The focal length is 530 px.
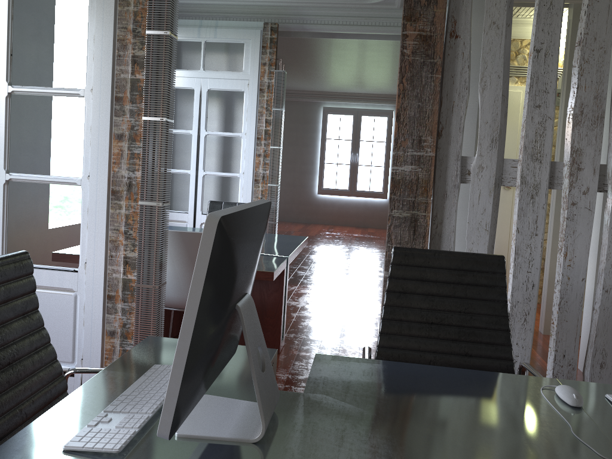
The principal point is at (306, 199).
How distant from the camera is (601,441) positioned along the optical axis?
1.19 m

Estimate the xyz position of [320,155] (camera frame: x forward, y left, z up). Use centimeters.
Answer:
(1200, -33, 100)

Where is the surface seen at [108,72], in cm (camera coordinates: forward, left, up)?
(252, 94, 61)

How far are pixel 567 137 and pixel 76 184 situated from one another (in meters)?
2.27

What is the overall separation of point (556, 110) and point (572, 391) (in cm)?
478

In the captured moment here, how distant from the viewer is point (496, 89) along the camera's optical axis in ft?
7.38

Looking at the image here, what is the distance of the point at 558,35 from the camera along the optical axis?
221cm

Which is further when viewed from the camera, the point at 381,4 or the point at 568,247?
the point at 381,4

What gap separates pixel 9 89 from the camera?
2.60 meters

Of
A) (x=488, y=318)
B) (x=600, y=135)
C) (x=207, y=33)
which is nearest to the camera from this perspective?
(x=488, y=318)

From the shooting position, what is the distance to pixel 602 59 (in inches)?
86.2

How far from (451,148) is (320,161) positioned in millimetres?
9756

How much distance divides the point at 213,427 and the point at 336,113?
11.1 meters

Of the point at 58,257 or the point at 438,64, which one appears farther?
the point at 58,257

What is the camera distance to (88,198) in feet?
8.47

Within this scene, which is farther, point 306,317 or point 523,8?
point 523,8

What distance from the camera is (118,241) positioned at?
255 centimetres

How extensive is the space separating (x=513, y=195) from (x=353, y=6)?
8.51 ft

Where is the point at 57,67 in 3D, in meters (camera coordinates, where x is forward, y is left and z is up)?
(2.58, 1.21, 0.64)

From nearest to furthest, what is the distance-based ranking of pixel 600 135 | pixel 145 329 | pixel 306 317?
pixel 600 135 → pixel 145 329 → pixel 306 317

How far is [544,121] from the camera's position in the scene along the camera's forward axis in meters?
2.23

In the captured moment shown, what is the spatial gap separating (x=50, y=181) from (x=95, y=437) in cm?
185

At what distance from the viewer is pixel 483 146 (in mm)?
2268
